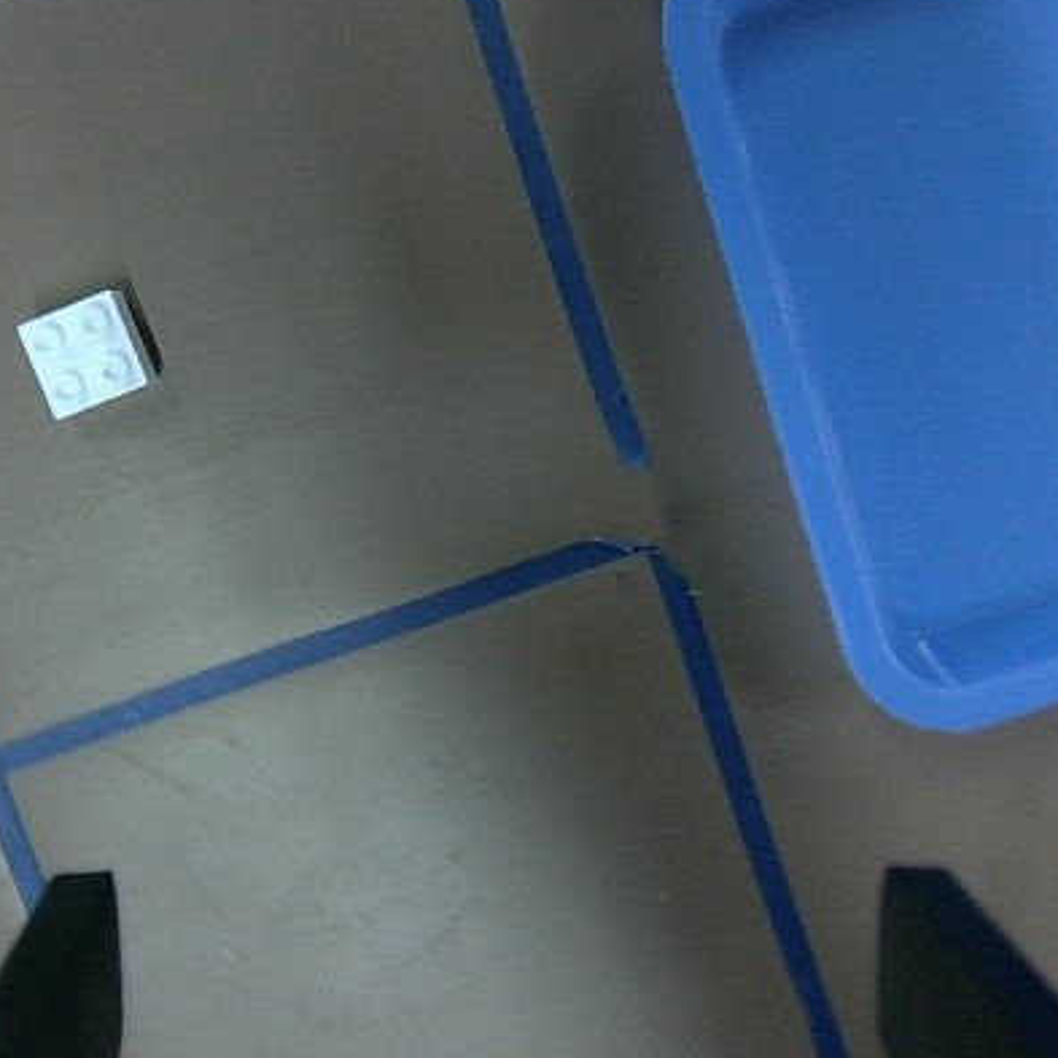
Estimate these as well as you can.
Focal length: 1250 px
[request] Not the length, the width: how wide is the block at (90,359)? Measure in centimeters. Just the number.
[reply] 3.7
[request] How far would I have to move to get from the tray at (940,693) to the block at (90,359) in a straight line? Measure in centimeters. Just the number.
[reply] 28.8
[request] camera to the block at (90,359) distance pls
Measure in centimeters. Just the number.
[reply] 39.9
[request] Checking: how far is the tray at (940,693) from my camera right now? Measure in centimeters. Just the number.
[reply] 39.0
